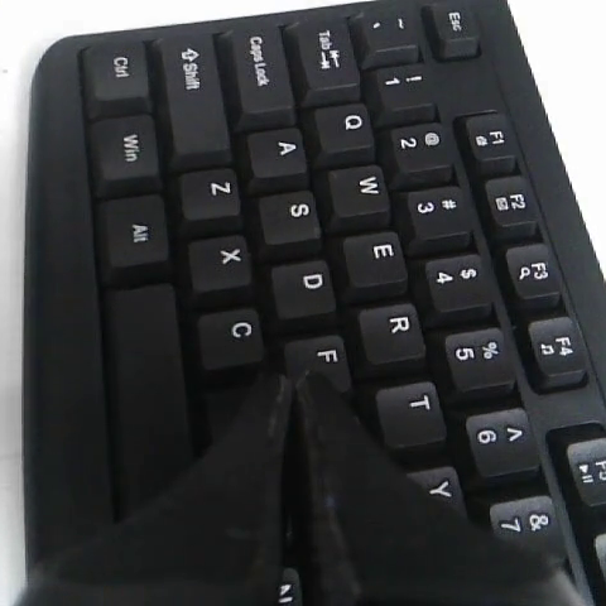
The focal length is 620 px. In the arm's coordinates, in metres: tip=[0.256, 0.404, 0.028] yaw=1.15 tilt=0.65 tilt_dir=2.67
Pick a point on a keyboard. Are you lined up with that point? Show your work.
Keyboard: pixel (326, 190)
Spot straight below the gripper: (285, 455)
Offset right in the image: about 0.010 m
Offset up in the image: about 0.067 m
Image right, in the arm's axes = (cos(yaw), sin(yaw)) = (cos(1.15), sin(1.15)) = (0.408, 0.913)
Image up, in the arm's axes = (-sin(yaw), cos(yaw)) = (-0.913, 0.408)
Move = offset right * image right + offset up * image up = 0.010 * (0.408, 0.913) + 0.067 * (-0.913, 0.408) = (-0.057, 0.036) m
Target = tip + move = (0.256, 0.404) + (-0.057, 0.036) = (0.199, 0.440) m
Distance to move = sqrt((-0.057)^2 + 0.036^2) = 0.067 m
Lined up (within 0.02 m)? 0.067 >= 0.02, so no
